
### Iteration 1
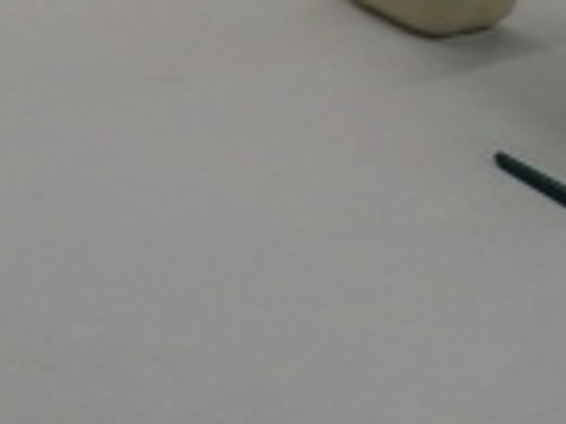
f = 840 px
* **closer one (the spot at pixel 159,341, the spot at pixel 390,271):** the spot at pixel 159,341

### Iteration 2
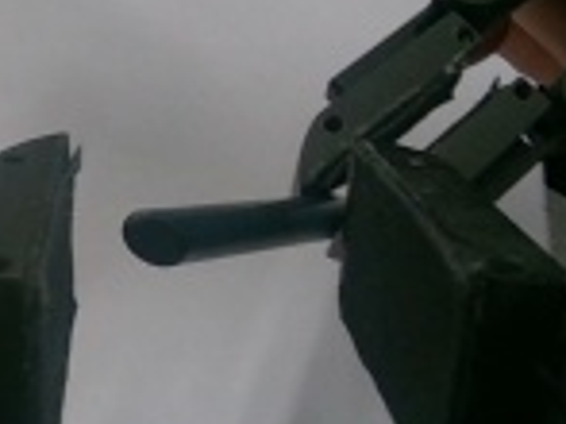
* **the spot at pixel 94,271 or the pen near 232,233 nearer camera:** the pen near 232,233
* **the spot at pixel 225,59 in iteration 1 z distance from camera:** 397 mm
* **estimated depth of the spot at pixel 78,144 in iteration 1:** 308 mm

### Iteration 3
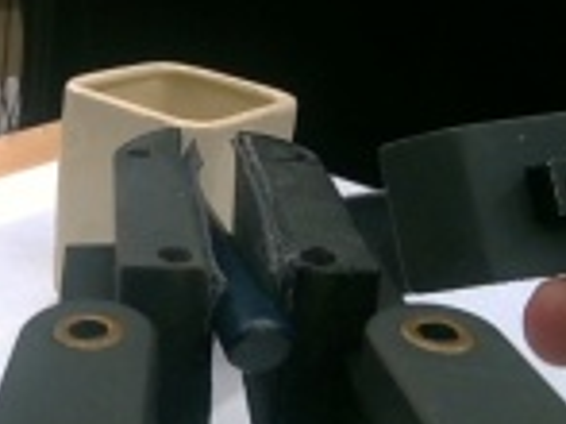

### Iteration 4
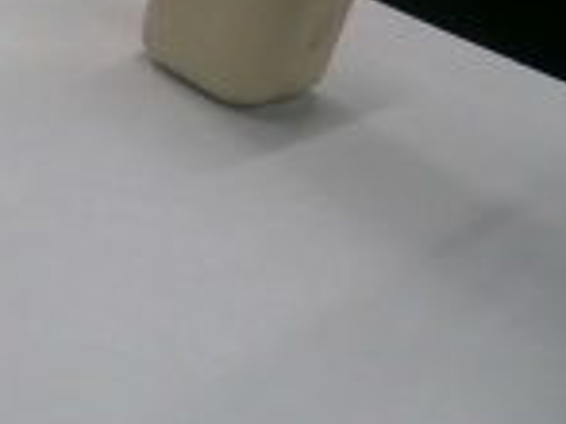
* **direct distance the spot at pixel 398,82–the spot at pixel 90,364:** 317 mm
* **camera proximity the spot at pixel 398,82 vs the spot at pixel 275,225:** the spot at pixel 275,225
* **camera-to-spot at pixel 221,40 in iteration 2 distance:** 350 mm
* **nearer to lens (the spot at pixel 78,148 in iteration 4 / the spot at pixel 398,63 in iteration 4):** the spot at pixel 78,148 in iteration 4
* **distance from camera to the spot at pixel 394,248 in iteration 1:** 301 mm
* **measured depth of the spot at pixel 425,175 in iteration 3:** 138 mm
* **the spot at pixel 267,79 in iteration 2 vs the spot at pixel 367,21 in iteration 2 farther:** the spot at pixel 367,21 in iteration 2
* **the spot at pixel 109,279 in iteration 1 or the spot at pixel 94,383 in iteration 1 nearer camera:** the spot at pixel 94,383 in iteration 1
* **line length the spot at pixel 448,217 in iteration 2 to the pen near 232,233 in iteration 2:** 50 mm
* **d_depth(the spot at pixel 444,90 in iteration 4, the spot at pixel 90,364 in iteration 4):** 280 mm
